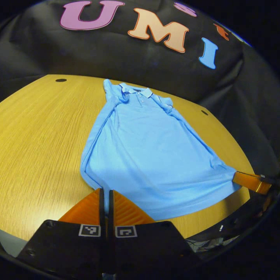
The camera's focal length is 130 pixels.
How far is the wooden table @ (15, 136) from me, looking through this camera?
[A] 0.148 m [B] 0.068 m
A

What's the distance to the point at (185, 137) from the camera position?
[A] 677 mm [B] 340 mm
B

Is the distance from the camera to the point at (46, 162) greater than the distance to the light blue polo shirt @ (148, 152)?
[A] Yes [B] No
B

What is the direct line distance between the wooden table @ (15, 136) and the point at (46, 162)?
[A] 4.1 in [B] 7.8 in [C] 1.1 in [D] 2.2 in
A

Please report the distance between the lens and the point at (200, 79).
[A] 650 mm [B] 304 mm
A

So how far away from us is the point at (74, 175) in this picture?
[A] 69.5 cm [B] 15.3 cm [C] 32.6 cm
B

